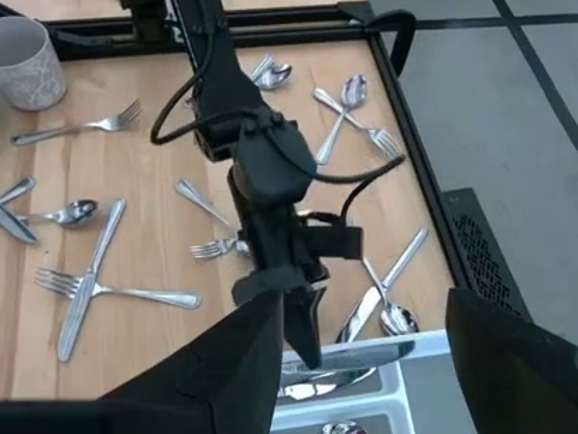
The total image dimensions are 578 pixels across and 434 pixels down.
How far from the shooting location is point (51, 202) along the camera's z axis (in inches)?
24.87

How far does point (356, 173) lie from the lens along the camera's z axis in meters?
0.676

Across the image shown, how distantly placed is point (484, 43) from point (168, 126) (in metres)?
2.022

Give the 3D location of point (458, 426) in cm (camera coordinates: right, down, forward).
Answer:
(19.0, 23.4, 49.1)

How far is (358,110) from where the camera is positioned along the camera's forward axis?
0.735 meters

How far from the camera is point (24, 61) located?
2.080 ft

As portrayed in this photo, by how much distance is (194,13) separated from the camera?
0.413 m

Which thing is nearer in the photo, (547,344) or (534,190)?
(547,344)

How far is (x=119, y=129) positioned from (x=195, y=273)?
26.4 cm

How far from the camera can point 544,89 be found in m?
2.067

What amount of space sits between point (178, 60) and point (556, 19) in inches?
93.44

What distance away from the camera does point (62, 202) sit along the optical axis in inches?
24.89

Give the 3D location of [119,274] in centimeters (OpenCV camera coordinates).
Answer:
(-21.0, 7.3, 58.4)

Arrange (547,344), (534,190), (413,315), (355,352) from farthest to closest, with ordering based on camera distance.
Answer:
(534,190) → (413,315) → (355,352) → (547,344)

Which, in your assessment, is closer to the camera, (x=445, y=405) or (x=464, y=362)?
(x=464, y=362)

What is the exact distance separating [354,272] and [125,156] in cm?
36.5

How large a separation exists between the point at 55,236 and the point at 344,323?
383mm

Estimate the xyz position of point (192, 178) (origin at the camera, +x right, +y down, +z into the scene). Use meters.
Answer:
(-0.134, -0.053, 0.660)

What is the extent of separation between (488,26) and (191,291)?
2.313 meters

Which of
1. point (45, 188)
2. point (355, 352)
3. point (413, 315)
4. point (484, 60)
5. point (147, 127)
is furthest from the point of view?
point (484, 60)

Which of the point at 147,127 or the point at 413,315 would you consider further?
the point at 147,127

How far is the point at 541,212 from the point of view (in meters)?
1.712

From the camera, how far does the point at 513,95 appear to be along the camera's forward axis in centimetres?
203.7
